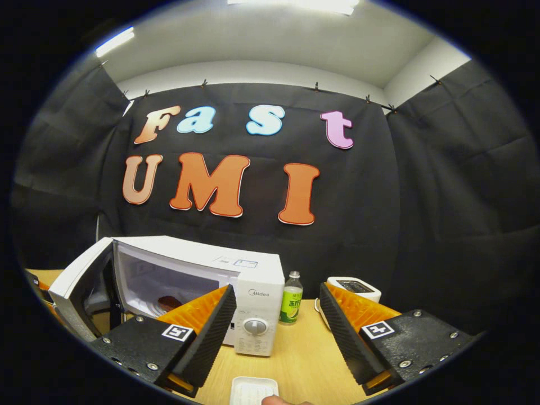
### Depth reading at the spot at pixel <233, 256>, in meters?
0.429

### distance camera the spot at pixel <151, 121>
Answer in meters.
0.820

### Guess how far the spot at pixel <151, 280> is from the lens. Answer in meters.
0.459

### What is the distance between the camera and the spot at pixel <226, 274>, in meters?
0.289

